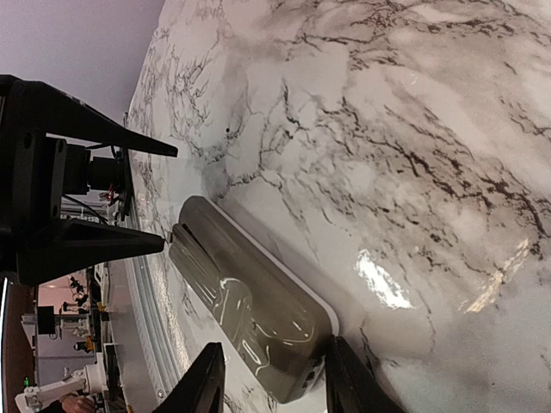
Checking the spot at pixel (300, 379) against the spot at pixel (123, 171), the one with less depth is the spot at pixel (300, 379).
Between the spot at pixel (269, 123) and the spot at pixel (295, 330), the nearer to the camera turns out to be the spot at pixel (295, 330).
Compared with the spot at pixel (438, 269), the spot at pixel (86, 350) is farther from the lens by 2496 mm.
